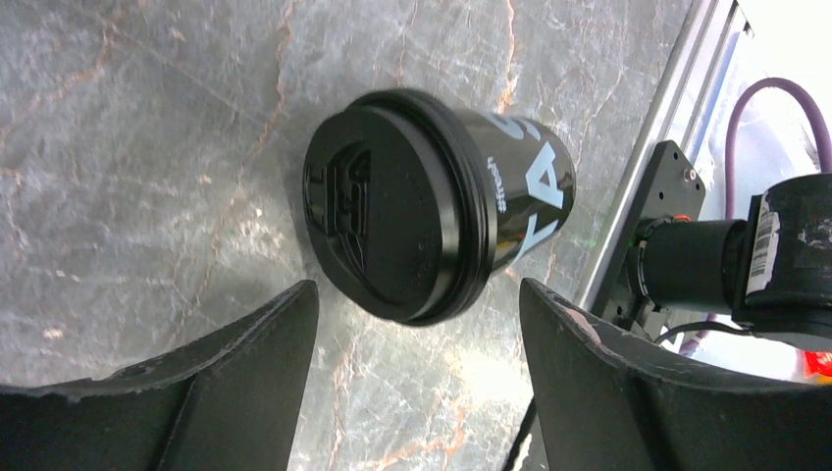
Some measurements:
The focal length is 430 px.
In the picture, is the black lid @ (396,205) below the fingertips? no
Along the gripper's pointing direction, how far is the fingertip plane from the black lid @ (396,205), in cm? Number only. 1.4
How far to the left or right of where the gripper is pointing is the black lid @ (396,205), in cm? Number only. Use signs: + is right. -0.6
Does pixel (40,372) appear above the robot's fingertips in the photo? no
